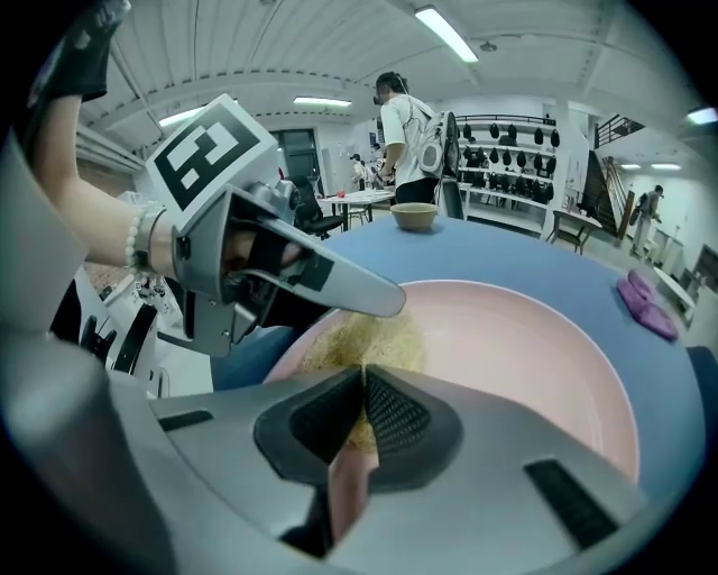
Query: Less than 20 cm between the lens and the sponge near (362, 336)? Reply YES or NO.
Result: YES.
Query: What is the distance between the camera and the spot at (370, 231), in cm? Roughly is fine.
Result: About 40 cm.
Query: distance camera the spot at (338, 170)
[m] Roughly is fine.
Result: About 4.00 m.
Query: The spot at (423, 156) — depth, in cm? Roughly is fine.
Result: About 79 cm.
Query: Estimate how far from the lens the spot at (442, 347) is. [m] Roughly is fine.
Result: About 0.13 m.
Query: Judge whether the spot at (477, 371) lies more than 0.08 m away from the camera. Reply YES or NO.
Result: YES.
